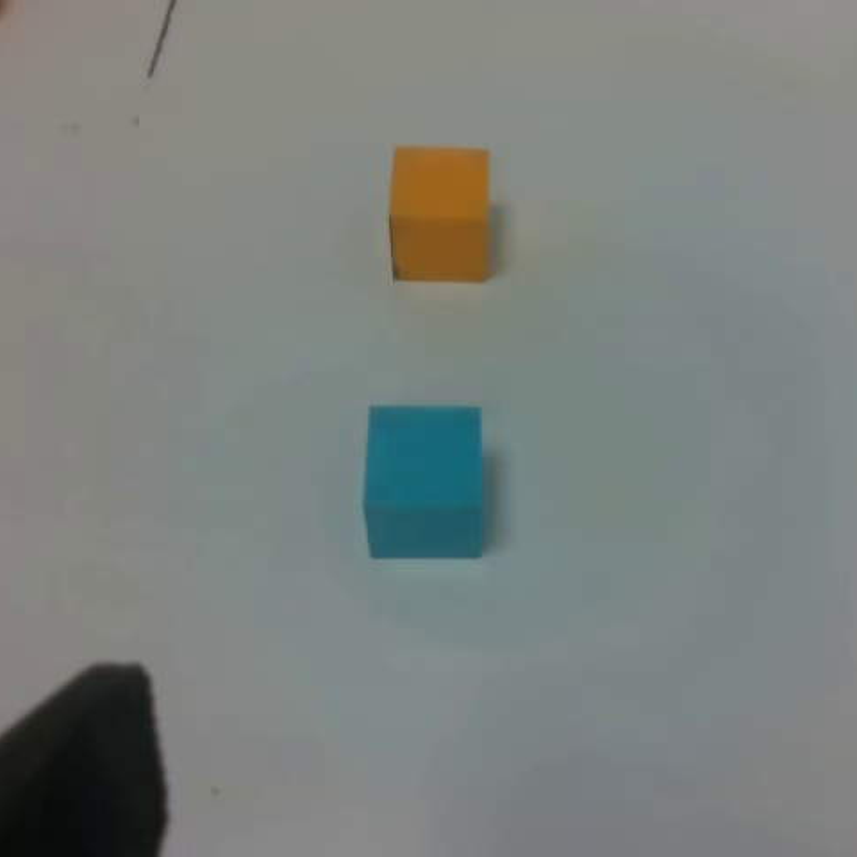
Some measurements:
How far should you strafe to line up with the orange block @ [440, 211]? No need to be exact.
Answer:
left 1 cm
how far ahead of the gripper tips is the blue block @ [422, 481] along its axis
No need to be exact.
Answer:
24 cm
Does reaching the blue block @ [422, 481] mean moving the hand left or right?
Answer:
left
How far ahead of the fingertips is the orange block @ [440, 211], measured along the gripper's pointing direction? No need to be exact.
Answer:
35 cm
